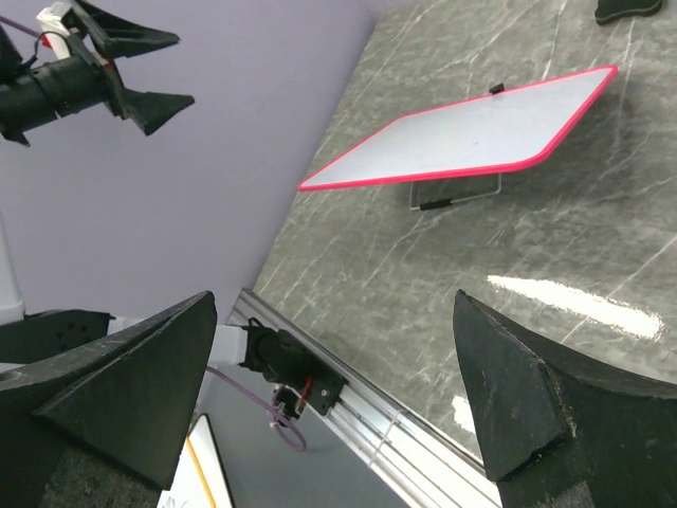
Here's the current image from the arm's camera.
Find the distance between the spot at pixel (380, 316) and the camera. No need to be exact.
It's about 0.65 meters away.
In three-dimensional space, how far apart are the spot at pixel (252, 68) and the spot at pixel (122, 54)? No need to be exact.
It's about 0.41 meters.
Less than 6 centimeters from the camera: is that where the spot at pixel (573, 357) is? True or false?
False.
